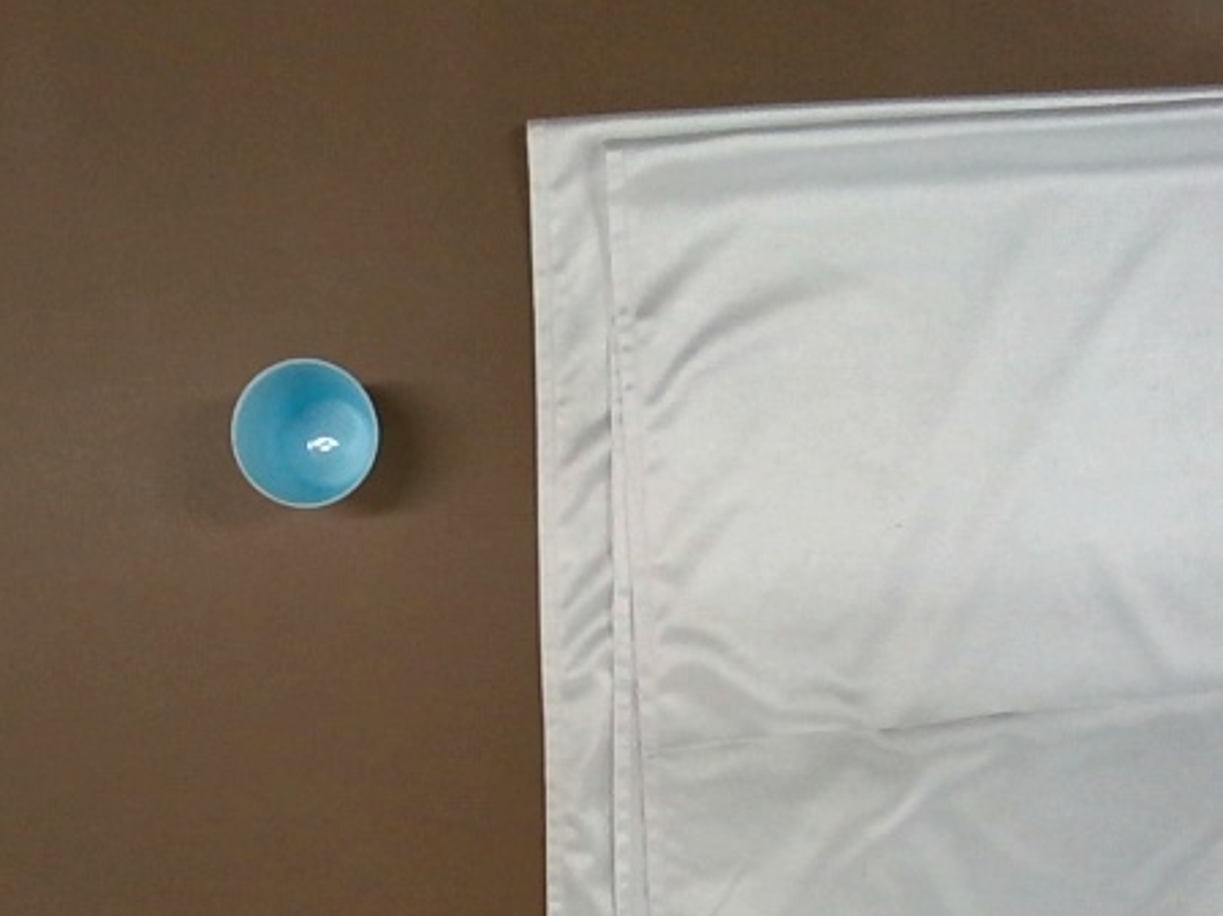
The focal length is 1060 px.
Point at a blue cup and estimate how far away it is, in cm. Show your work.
Position in the image: (303, 433)
Edge pixels: (304, 360), (304, 506)
Size in pixels = 506 - 360 = 146 px
Actual size: about 8.2 cm
Depth = focal length * actual size / size in pixels = 1060 * 8.2 / 146 = 59.5 cm
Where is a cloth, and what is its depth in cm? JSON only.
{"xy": [938, 400], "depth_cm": 61.7}
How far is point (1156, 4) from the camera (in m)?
0.597
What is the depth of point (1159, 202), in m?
0.605
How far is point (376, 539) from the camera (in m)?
0.630
